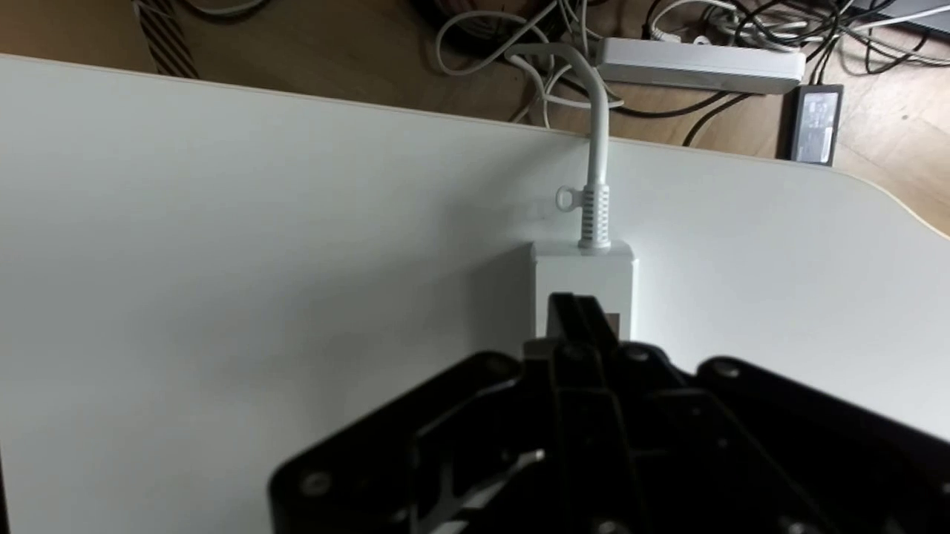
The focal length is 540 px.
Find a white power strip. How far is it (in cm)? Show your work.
Pixel: (714, 67)
Endpoints: (597, 57), (803, 75)
Apparent size = √((803 - 597)² + (75 - 57)²) = 207 px
True size ≈ 32.5 cm
Depth = focal length · true size / apparent size = 540 · 32.5 / 207 = 84.8 cm
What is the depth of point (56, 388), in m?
0.348
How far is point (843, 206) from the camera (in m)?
0.264
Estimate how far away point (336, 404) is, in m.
0.330
